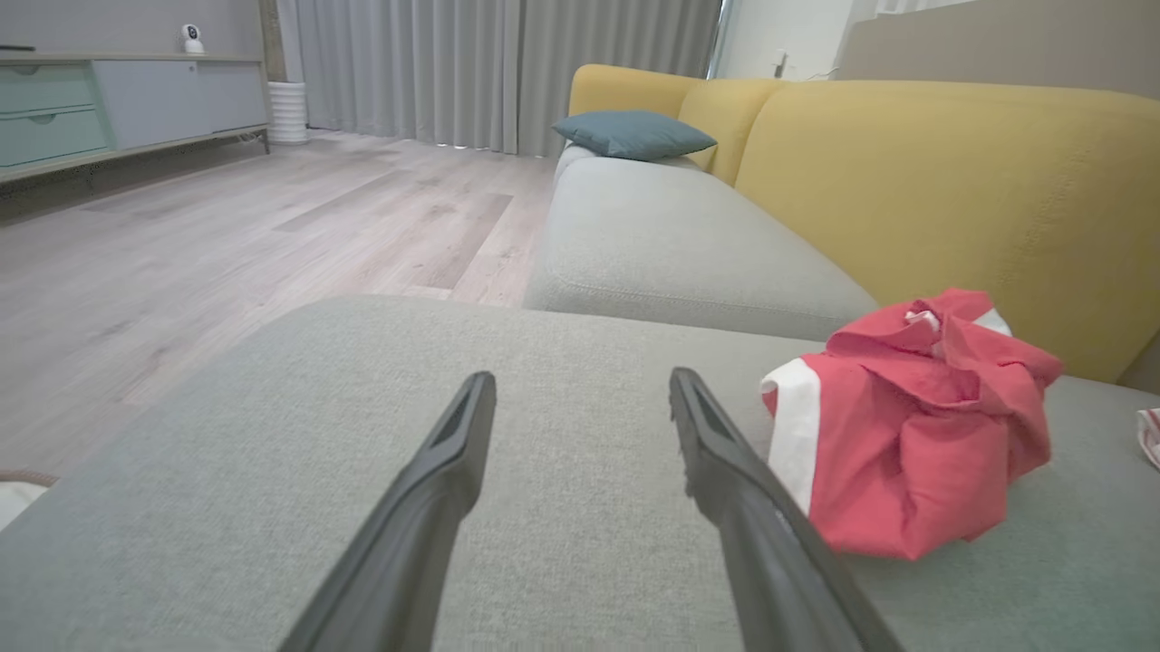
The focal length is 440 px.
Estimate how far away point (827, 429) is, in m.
0.225
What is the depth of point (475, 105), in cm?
336.4
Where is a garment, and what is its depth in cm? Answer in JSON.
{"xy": [914, 436], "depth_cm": 22.6}
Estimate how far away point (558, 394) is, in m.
0.324
